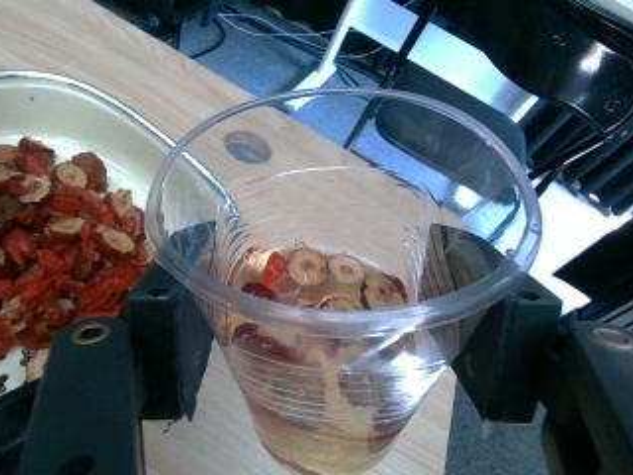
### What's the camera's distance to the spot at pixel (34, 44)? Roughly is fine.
38cm

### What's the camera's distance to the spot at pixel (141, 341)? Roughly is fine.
7cm

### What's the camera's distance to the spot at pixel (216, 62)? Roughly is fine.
164cm

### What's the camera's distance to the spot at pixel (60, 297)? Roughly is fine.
14cm

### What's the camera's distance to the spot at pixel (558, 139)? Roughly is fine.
196cm

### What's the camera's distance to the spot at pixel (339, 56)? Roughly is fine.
194cm

